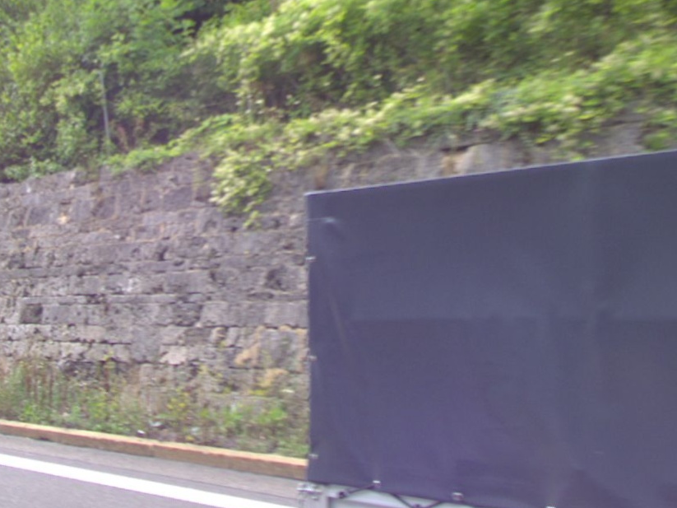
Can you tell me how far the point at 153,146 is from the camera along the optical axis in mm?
11487

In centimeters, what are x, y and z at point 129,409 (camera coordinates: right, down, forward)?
(-216, 157, 826)

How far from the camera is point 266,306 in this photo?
10.6ft

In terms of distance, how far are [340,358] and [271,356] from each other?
12.6 inches

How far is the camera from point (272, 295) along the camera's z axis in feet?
10.6

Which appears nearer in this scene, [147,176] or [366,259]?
[366,259]

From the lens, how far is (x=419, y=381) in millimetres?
2866

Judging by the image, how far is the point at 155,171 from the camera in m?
9.88

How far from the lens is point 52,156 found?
12.1m

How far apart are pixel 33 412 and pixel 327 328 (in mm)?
6910

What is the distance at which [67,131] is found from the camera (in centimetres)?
1111

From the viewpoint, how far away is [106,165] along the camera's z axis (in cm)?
1130

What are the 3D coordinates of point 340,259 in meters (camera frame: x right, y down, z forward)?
(0.01, 0.02, 3.06)

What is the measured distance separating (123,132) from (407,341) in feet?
31.8

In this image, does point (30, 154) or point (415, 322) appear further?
point (30, 154)

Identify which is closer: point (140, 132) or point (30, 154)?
point (30, 154)

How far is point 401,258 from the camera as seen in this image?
2.92 meters

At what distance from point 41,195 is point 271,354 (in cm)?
885

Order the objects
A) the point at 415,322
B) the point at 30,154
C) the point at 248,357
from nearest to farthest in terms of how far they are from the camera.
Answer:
the point at 415,322, the point at 248,357, the point at 30,154

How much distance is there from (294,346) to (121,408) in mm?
6426

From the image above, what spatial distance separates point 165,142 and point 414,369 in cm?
913

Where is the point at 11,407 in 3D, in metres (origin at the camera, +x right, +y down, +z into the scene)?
(-3.84, 1.76, 9.14)

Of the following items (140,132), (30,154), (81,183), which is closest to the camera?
(81,183)
